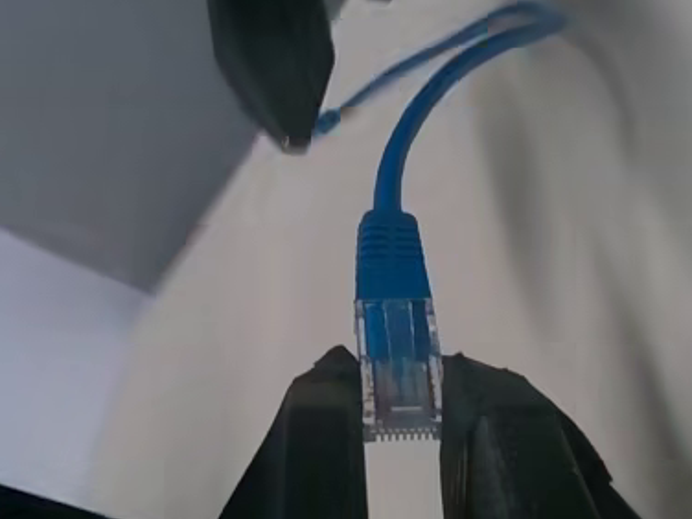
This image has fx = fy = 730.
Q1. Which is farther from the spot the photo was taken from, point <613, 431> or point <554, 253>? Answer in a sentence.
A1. Of point <613, 431> and point <554, 253>, the more remote from the camera is point <554, 253>.

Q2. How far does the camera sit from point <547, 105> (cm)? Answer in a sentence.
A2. The estimated depth of point <547, 105> from the camera is 25.1 cm.

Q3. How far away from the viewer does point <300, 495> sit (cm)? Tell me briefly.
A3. The photo places point <300, 495> at a depth of 6.6 cm.

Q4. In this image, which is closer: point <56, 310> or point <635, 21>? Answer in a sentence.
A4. Out of point <56, 310> and point <635, 21>, closest to the camera is point <635, 21>.

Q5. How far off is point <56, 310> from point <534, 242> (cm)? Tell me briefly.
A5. Between point <534, 242> and point <56, 310>, the distance is 74.0 cm.

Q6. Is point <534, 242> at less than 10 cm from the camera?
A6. no

